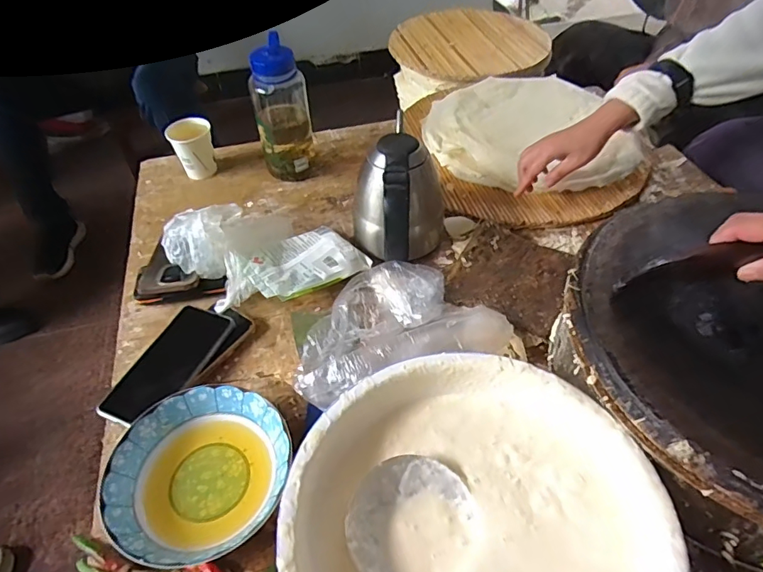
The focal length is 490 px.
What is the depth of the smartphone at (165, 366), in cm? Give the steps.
Opposite edges: (214, 313), (118, 423)
Actual span parallel to the image plane ≈ 17.4 cm
Apparent span = √((214 − 118)² + (423 − 313)²) = 146 px
Distance = focal length × actual span ÷ apparent span = 490 × 17.4 ÷ 146 = 58.4 cm
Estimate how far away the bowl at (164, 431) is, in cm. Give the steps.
Opposite edges: (100, 478), (286, 478)
Actual span parallel to the image plane ≈ 18.3 cm
Apparent span = 286 − 100 = 186 px
Distance = focal length × actual span ÷ apparent span = 490 × 18.3 ÷ 186 = 48.2 cm
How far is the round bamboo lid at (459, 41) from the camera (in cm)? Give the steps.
Opposite edges: (387, 46), (551, 46)
Actual span parallel to the image plane ≈ 39.2 cm
Apparent span = 551 − 387 = 164 px
Distance = focal length × actual span ÷ apparent span = 490 × 39.2 ÷ 164 = 117.1 cm
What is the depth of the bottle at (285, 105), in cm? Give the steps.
Opposite edges: (268, 31), (300, 180)
Actual span parallel to the image plane ≈ 25.0 cm
Apparent span = √((300 − 268)² + (180 − 31)²) = 152 px
Distance = focal length × actual span ÷ apparent span = 490 × 25.0 ÷ 152 = 80.6 cm
